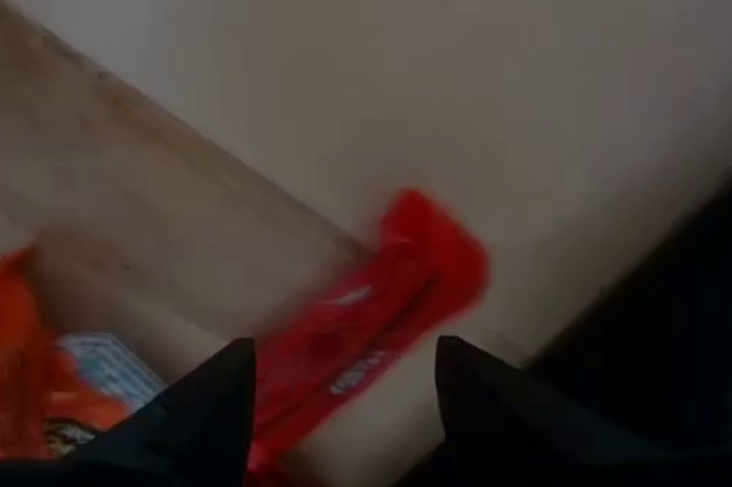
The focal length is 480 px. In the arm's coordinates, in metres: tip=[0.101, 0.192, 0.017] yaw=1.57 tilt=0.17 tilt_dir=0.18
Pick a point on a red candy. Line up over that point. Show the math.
Red candy: at (395, 303)
Where the gripper would land: (337, 316)
Offset right in the picture ≈ 0.013 m
Offset up in the picture ≈ 0.005 m
Picture right, in the arm's axes = (cos(yaw), sin(yaw)) = (cos(1.57), sin(1.57)) = (0.001, 1.000)
Picture up, in the arm's axes = (-sin(yaw), cos(yaw)) = (-1.000, 0.001)
Move = offset right · picture right + offset up · picture up = 0.013 · (0.001, 1.000) + 0.005 · (-1.000, 0.001) = (-0.005, 0.013) m
Target = tip + move = (0.101, 0.192) + (-0.005, 0.013) = (0.096, 0.205) m
Length of the move = √((-0.005)² + 0.013²) = 0.014 m
Lined up before moving (within 0.02 m)? 0.014 < 0.02, so yes
